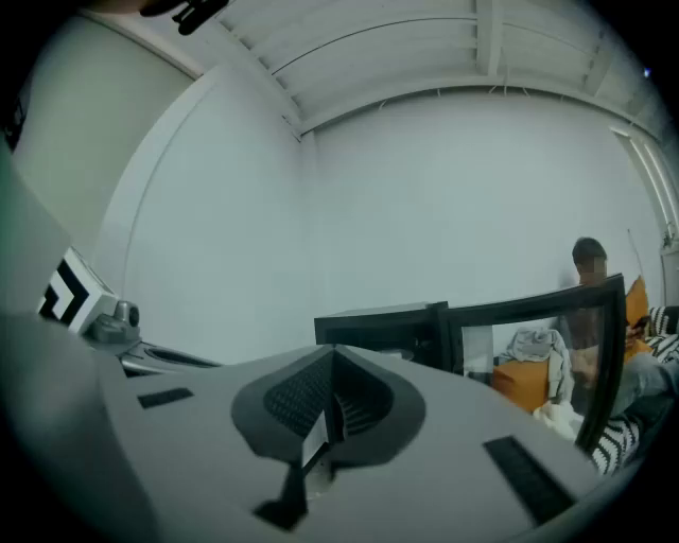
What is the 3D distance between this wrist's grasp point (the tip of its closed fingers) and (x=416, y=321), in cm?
34.4

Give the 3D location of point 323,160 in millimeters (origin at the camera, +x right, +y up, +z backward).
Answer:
(-140, 925, -1205)

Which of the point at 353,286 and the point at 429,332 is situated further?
the point at 353,286

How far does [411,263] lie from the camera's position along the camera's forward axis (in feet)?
2.769

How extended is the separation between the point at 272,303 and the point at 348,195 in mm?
851

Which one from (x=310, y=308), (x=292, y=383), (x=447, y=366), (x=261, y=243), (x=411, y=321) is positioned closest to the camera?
(x=292, y=383)

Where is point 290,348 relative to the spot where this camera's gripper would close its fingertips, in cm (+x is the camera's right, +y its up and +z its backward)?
(-25.9, -37.2, -68.6)

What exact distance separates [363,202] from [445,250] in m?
0.588

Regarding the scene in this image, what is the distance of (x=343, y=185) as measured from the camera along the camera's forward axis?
1089mm

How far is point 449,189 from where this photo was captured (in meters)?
0.802

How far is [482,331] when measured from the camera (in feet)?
0.814

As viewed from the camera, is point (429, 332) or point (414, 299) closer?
point (429, 332)

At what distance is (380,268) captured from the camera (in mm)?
907

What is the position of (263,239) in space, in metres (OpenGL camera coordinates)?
(-0.405, 0.163, -0.802)

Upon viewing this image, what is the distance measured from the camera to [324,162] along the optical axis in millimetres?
1195

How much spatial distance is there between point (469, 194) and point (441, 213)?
22.8cm

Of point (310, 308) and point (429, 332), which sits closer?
point (429, 332)

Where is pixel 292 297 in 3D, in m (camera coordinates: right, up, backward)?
(-0.273, -0.162, -0.897)

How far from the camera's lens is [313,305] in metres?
1.006

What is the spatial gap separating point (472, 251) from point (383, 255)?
1.646ft

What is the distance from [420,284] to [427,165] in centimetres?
78.0

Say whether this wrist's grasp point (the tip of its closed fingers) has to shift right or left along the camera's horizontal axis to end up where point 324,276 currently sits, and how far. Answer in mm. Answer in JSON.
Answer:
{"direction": "left", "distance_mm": 92}

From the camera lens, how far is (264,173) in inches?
34.52

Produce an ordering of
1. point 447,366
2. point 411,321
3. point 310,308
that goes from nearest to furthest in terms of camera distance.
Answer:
point 447,366, point 411,321, point 310,308

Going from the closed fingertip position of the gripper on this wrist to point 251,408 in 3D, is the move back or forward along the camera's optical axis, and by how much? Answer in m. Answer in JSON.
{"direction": "back", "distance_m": 0.068}

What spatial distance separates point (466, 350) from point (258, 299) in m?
0.785

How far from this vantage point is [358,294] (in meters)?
0.932
